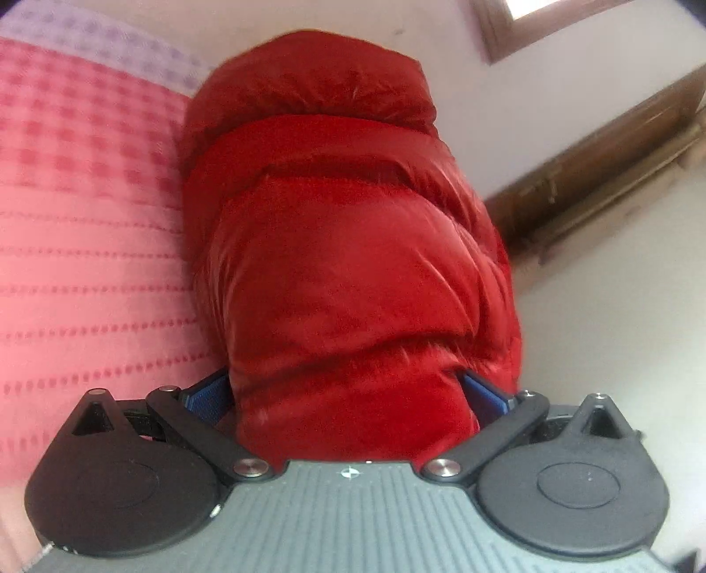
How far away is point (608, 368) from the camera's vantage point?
1.153 meters

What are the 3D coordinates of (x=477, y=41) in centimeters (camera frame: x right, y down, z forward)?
(17.2, -35.2, 32.1)

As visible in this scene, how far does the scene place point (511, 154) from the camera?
66.3cm

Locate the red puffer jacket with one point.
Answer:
(353, 265)

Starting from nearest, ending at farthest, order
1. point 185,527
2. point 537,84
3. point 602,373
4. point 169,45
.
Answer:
point 185,527 < point 169,45 < point 537,84 < point 602,373

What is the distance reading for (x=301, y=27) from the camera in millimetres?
244

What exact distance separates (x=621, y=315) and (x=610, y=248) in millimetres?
341

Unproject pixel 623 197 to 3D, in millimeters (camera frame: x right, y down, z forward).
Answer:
(1281, -471, 1091)

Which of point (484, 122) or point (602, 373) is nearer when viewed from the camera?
point (484, 122)

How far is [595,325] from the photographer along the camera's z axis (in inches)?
49.43

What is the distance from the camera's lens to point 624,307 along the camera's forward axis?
115.6 centimetres

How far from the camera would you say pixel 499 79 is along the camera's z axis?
409 mm

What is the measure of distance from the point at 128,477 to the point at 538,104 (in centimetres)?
75.7

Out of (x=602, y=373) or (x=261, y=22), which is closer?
(x=261, y=22)

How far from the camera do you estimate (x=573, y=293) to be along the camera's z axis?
135.8cm

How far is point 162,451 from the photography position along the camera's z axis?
6.0 centimetres

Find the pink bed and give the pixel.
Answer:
[88, 221]

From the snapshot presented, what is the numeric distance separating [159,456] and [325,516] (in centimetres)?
4.0

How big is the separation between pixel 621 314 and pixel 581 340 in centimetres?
24.7
